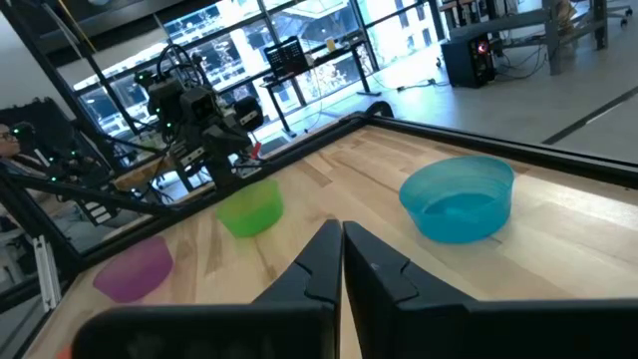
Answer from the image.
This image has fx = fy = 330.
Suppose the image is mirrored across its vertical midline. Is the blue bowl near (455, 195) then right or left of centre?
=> Left
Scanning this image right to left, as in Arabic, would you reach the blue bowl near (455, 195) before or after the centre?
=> Before
